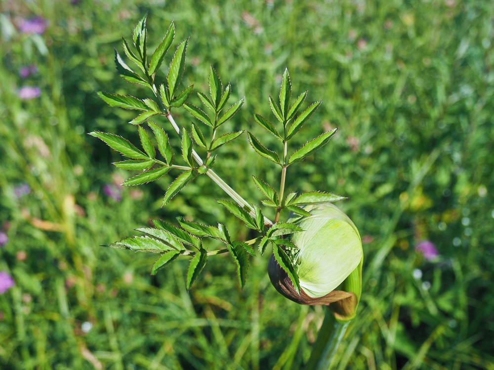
1. Could a parallel gripper set to 3 cm close around the unopened flower bud?
no
2. How far into the scene is the sunlit leaf at (120, 145), counting from the camera? (in cm) Roughly is fine.
about 23 cm
3. Please, the length of the sunlit leaf at (120, 145)? (in cm) Roughly is fine.
about 3 cm
4. How far does the camera sit from the pointed leaflet at (142, 244)? (in cm) Roughly is fine.
about 21 cm
5. Let me know the length of the pointed leaflet at (142, 244). (in cm) Roughly is fine.
about 3 cm
